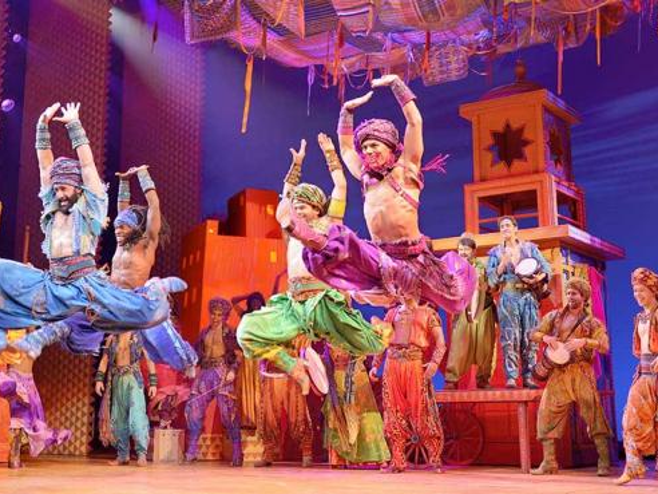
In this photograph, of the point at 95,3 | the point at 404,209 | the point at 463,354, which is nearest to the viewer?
the point at 404,209

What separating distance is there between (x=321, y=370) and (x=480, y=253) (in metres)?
2.53

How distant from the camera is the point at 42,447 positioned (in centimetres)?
720

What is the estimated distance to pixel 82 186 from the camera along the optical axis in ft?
16.4

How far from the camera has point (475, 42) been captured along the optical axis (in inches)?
348

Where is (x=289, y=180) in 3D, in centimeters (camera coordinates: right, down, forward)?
(-24, -40, 538)

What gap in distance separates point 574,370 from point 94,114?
5732mm

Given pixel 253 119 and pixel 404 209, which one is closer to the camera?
pixel 404 209

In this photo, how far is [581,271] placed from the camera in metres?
8.15

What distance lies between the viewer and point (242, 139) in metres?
11.5

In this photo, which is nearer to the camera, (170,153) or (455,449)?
(455,449)

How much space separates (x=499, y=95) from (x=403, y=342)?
2.81 meters

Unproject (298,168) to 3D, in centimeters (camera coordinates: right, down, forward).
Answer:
(-18, -48, 546)

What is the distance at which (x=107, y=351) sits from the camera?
8.15 meters

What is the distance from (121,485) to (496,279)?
11.8 feet

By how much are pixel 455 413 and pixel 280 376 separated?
5.35 ft

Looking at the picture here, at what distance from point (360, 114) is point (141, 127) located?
108 inches

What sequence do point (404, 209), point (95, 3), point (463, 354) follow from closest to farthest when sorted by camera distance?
point (404, 209) → point (463, 354) → point (95, 3)

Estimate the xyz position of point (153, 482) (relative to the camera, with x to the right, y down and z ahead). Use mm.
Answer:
(-1135, 1520, 5773)

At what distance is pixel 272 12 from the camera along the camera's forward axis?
7.96 metres

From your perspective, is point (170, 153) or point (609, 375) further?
point (170, 153)

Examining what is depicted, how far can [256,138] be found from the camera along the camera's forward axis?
11535 millimetres

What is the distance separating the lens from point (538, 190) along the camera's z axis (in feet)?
27.3
